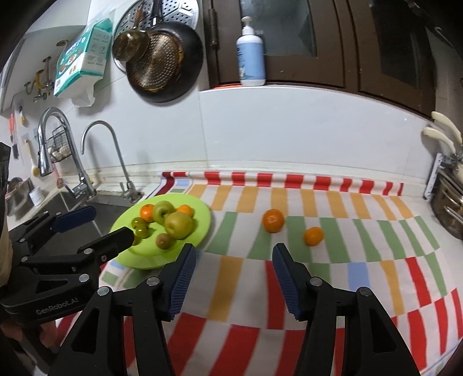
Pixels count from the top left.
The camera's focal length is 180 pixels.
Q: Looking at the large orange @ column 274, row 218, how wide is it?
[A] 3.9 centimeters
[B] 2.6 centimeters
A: A
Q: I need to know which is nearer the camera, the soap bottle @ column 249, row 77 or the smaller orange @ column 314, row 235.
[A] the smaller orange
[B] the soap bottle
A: A
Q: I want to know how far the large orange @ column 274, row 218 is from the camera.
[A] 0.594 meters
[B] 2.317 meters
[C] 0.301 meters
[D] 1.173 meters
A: C
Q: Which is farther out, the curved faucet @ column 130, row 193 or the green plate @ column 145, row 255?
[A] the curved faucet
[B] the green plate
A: A
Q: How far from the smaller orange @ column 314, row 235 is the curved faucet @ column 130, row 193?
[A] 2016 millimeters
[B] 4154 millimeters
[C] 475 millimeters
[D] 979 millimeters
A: C
